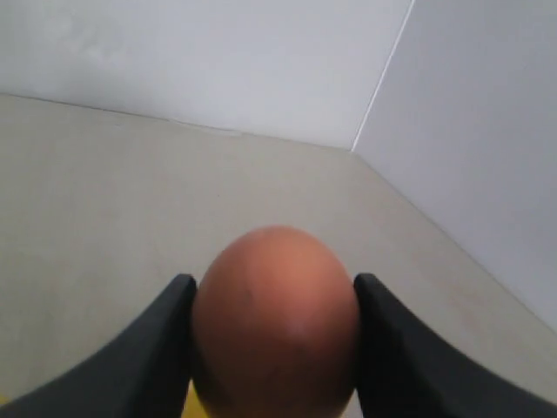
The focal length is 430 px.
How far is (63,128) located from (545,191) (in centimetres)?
54.5

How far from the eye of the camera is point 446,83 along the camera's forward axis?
0.58 meters

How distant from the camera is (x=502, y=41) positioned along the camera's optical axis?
50.8cm

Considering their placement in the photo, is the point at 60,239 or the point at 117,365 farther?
the point at 60,239

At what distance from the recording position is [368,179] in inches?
26.29

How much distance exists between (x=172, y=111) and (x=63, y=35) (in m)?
0.17

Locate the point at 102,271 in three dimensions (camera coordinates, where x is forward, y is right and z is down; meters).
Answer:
(0.324, -0.131, 0.060)

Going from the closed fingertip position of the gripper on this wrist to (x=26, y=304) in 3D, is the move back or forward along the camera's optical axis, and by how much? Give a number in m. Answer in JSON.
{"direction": "forward", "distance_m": 0.158}

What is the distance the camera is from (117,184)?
1.452 feet

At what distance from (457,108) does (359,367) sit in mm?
528

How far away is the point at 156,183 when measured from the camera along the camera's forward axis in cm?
46.8

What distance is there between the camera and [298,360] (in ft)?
0.28

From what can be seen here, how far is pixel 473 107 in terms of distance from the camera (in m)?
0.54

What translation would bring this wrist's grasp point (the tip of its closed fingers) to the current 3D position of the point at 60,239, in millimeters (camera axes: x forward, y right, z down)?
(222, -170, 7)

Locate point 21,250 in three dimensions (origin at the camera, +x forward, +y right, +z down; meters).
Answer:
(0.319, -0.188, 0.043)

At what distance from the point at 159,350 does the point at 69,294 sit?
0.798ft

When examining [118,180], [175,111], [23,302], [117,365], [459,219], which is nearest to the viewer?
[117,365]

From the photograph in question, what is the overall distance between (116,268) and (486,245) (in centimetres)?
41.0

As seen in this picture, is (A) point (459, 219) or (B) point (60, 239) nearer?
(B) point (60, 239)

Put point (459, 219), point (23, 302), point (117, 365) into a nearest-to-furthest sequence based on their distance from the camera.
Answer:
point (117, 365)
point (23, 302)
point (459, 219)

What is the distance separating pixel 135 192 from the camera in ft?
1.44

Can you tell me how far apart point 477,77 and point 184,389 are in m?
0.54

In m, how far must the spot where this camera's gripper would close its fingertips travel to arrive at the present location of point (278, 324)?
0.04

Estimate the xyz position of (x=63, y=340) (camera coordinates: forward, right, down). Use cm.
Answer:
(26.2, -12.9, 9.0)

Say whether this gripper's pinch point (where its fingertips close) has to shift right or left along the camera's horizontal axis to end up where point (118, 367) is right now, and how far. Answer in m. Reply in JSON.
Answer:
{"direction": "left", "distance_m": 0.027}

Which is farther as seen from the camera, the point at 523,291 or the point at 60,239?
the point at 523,291

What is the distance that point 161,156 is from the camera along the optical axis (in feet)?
1.74
